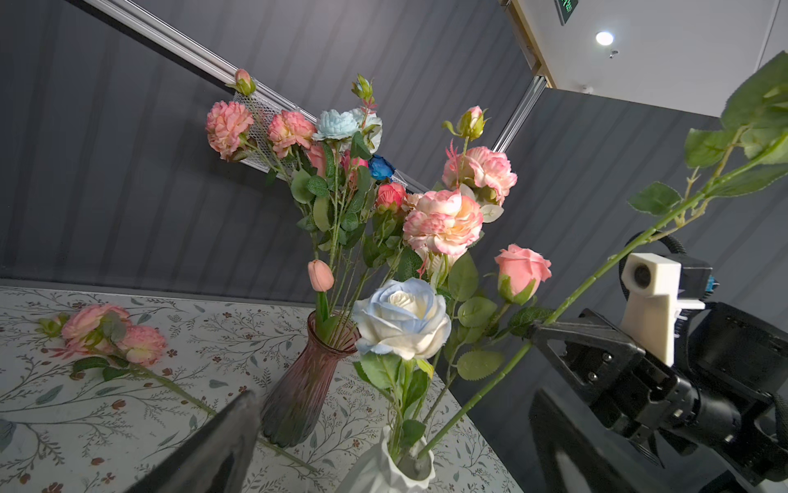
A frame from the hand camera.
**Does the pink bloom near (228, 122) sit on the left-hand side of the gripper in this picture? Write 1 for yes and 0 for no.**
1

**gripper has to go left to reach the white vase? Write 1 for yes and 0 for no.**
1

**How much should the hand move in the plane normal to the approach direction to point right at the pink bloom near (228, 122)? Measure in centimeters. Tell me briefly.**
Go 22.5 cm left and 6.1 cm up.

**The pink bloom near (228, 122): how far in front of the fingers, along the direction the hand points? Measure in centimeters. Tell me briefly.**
Still 35.5 cm.

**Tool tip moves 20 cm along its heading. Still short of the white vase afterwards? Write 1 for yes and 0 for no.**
0

